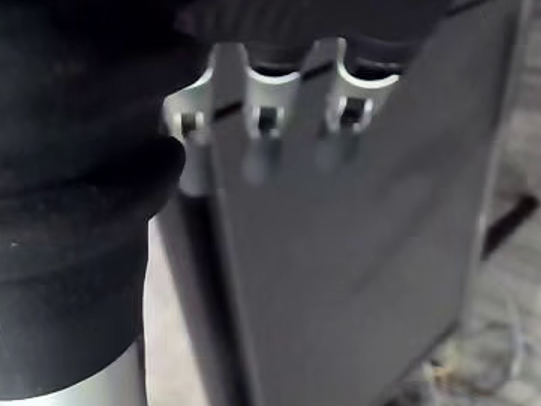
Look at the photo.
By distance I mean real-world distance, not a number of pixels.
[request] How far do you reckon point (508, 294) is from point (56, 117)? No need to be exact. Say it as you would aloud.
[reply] Thirty-seven inches
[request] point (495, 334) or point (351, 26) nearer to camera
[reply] Point (351, 26)
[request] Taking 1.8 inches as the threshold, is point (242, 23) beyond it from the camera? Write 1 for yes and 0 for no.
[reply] 1
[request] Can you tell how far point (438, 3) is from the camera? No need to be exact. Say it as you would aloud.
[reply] Three inches
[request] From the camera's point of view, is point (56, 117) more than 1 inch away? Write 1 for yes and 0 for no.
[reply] 1
